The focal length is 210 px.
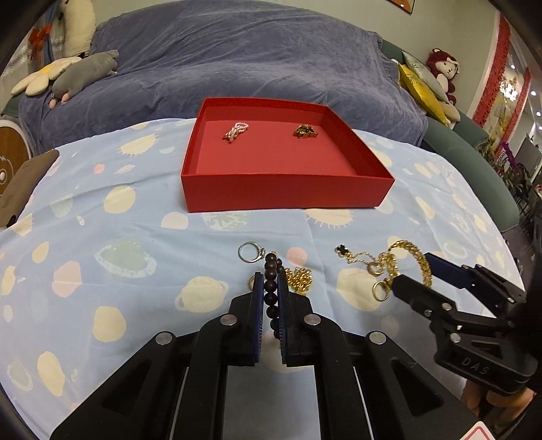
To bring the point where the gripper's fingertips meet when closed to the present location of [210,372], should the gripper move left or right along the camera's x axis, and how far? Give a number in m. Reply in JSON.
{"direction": "left", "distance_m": 0.017}

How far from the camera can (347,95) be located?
2.482 feet

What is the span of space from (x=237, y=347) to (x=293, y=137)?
13.60 inches

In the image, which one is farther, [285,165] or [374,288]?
[285,165]

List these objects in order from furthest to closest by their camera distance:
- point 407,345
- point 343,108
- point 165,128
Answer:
point 343,108
point 165,128
point 407,345

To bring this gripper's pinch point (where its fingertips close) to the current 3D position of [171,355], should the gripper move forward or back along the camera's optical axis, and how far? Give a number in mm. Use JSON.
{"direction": "back", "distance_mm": 76}

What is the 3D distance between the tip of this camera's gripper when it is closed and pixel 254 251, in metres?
0.065

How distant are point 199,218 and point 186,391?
0.597 ft

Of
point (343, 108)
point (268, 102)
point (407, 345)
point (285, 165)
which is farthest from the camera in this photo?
point (343, 108)

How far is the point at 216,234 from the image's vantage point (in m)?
0.197

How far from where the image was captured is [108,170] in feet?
0.751

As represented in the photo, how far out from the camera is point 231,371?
0.405 feet

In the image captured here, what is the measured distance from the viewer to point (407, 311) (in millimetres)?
172

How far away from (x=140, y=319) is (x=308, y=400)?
0.143m

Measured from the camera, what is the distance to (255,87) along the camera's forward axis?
667mm

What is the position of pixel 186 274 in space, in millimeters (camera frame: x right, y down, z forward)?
(-73, 40, 166)

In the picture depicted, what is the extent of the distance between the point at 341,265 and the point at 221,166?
0.193m

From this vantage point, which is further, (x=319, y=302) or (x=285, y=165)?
(x=285, y=165)

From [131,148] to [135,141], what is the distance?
0.072 ft

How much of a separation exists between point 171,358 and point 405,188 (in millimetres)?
373

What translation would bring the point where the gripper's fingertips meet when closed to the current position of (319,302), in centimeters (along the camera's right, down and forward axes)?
(4.1, 2.9, 3.9)

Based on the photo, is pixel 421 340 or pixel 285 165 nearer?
pixel 421 340

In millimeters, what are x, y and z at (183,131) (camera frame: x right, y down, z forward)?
(-155, -168, 315)

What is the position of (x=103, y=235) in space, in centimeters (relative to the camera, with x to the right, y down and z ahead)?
(-17.7, 0.8, 16.9)

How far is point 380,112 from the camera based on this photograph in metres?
0.808

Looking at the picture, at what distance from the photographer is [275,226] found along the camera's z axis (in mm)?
215

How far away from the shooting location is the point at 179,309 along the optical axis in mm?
146
